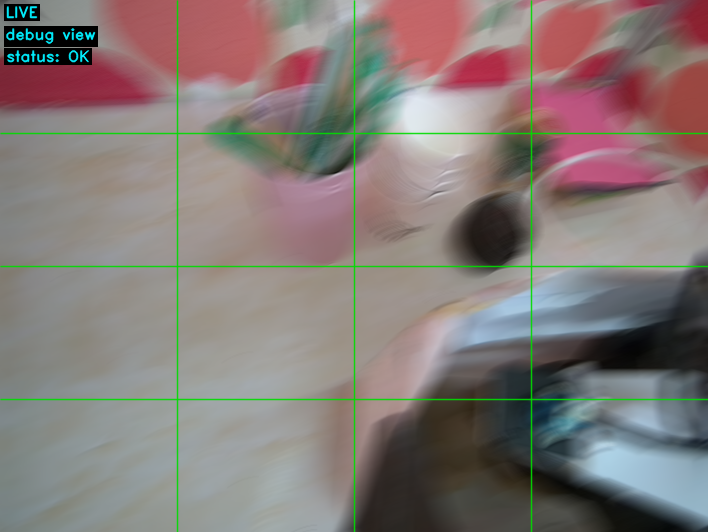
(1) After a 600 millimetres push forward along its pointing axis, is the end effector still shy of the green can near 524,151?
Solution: No.
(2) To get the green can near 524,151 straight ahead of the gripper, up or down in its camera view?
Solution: Up.
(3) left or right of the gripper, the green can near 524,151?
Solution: Right.
